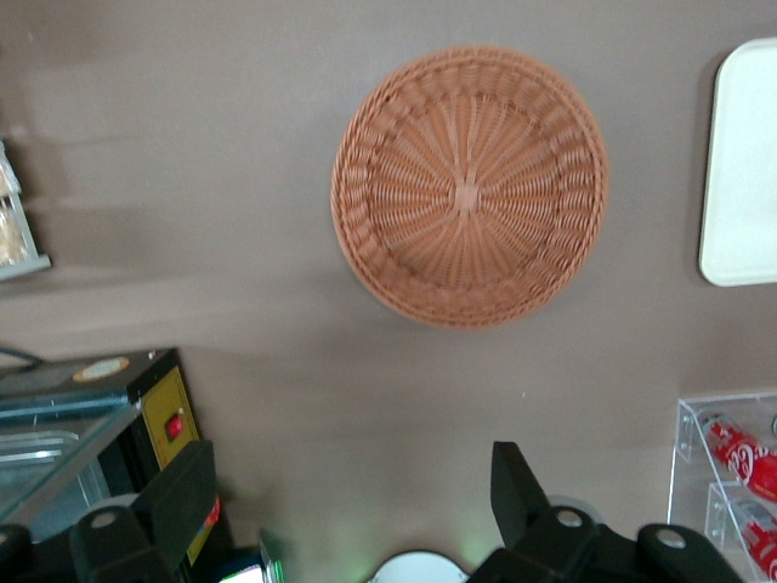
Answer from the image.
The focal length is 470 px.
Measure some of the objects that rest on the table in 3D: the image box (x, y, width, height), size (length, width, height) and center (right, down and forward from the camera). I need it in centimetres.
round wicker basket: [331, 46, 277, 282]; [28.4, 28.3, 5.5]; [8.8, -10.7, 52.6] cm

